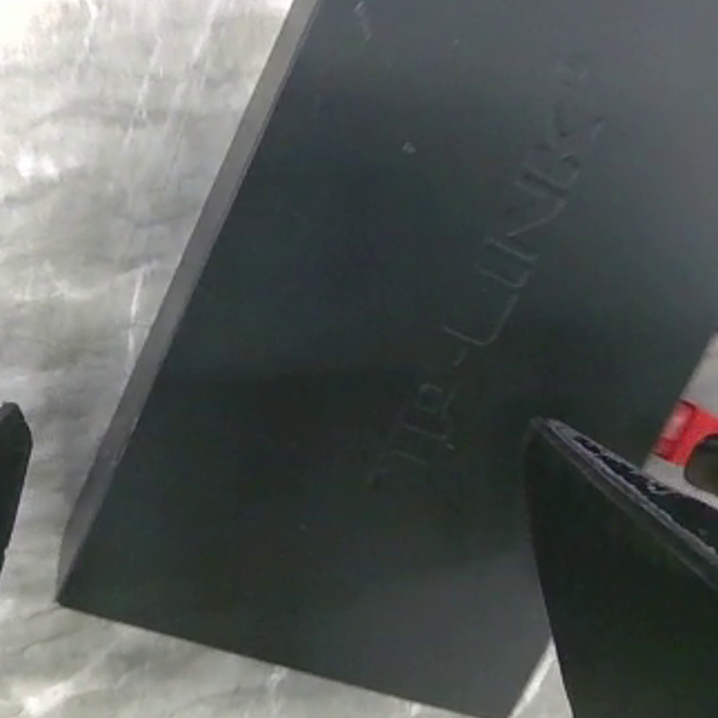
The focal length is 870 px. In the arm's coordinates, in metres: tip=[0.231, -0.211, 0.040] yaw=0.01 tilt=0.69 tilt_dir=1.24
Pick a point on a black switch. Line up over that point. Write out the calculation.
Black switch: pixel (487, 236)
Where the gripper would land: (264, 423)
Gap right in the image ≈ 0.040 m
Gap up in the image ≈ 0.033 m
Image right, in the arm's axes = (cos(yaw), sin(yaw)) = (cos(0.01), sin(0.01)) = (1.000, 0.010)
Image up, in the arm's axes = (-sin(yaw), cos(yaw)) = (-0.010, 1.000)
Move = gap right × image right + gap up × image up = 0.040 × (1.000, 0.010) + 0.033 × (-0.010, 1.000) = (0.040, 0.033) m
Goal = tip + move = (0.231, -0.211) + (0.040, 0.033) = (0.271, -0.178) m
Length of the move = √(0.040² + 0.033²) = 0.052 m
Lined up to begin with (within 0.02 m)? 0.052 ≥ 0.02, so no
